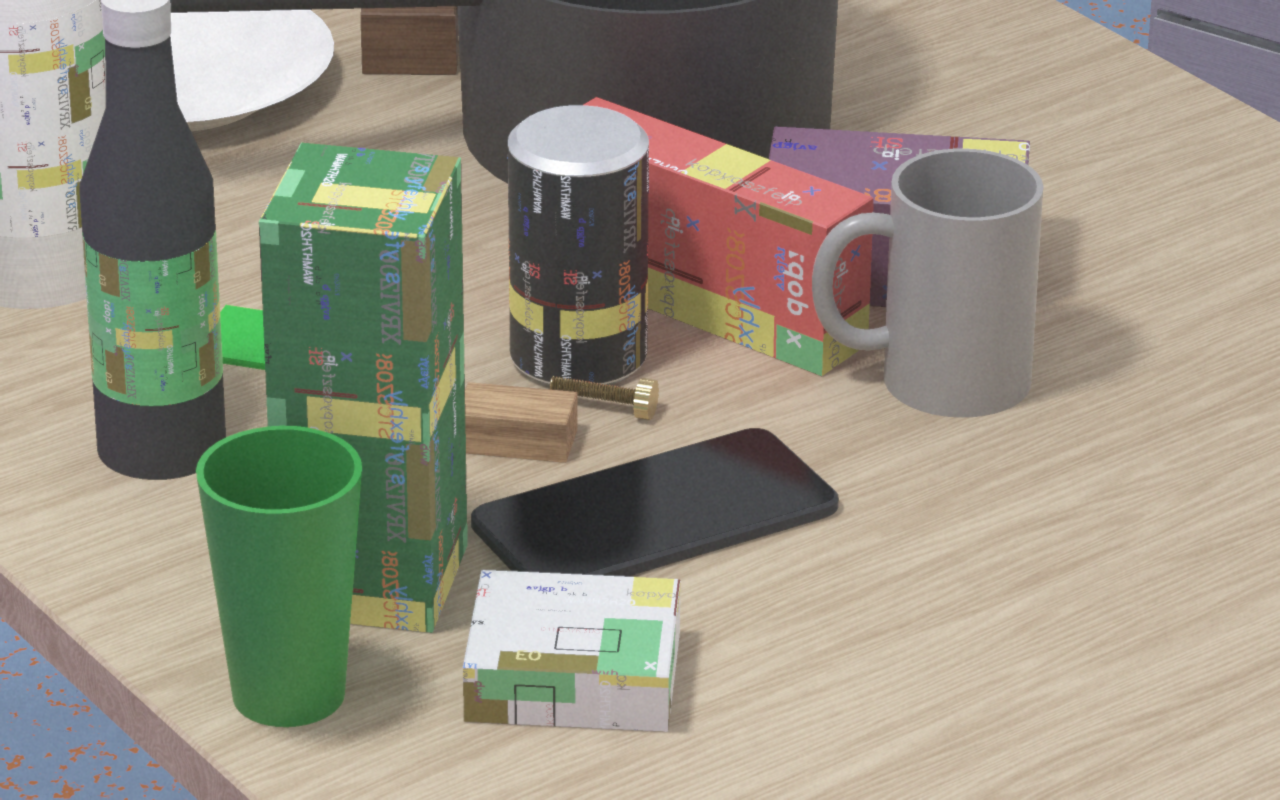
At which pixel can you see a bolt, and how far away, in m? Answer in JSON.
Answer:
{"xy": [611, 393], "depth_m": 2.061}

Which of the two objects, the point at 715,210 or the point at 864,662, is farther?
the point at 715,210

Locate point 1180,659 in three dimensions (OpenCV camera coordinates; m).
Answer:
(0.234, 0.112, 1.896)

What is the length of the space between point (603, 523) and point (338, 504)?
207 millimetres

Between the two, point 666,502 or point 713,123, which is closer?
point 666,502

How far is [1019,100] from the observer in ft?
7.69

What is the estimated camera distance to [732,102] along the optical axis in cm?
221.0

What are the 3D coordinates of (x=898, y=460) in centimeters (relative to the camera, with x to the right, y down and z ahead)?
(12.0, 2.8, 203.3)

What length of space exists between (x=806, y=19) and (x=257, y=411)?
364 mm

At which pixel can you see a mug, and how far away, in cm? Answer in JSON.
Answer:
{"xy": [950, 282], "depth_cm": 202.9}

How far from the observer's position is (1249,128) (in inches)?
91.30

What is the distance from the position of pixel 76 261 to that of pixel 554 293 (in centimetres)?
25.2

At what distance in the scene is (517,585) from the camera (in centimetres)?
188.9

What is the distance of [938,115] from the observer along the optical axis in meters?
2.33

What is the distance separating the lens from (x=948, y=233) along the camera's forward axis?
201.7 centimetres

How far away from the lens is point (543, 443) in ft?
6.64

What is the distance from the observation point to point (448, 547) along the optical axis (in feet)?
6.31

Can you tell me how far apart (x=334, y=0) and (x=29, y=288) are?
20.9cm

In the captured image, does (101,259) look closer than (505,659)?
No
